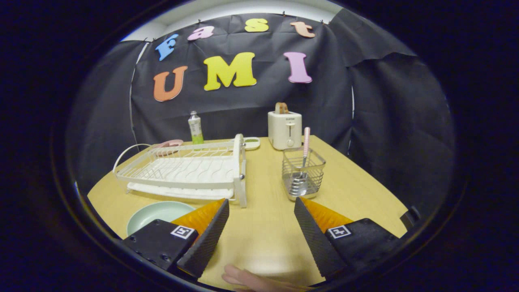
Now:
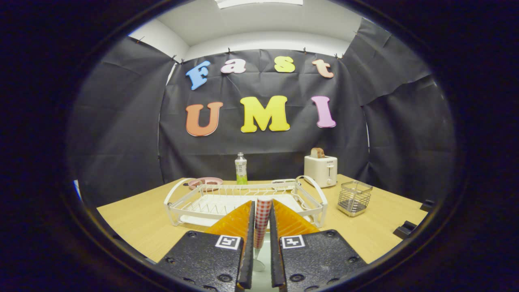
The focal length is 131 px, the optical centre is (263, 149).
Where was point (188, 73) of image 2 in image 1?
[157, 47]
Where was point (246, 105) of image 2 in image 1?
[209, 64]
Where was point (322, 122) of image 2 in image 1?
[294, 77]
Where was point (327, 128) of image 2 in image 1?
[300, 84]
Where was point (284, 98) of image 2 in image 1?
[252, 54]
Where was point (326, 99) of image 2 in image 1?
[301, 55]
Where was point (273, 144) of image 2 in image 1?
[238, 100]
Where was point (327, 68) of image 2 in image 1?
[308, 29]
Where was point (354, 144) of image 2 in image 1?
[335, 104]
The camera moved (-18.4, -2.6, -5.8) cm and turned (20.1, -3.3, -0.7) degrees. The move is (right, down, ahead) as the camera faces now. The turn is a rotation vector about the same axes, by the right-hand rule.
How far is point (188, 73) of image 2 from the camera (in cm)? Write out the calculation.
Same point in image 1: (157, 47)
Lens distortion: too large to triangulate
Depth by eye: about 87.3 cm
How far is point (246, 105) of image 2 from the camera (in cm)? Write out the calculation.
Same point in image 1: (209, 64)
Lens distortion: too large to triangulate
Depth by eye: about 89.3 cm
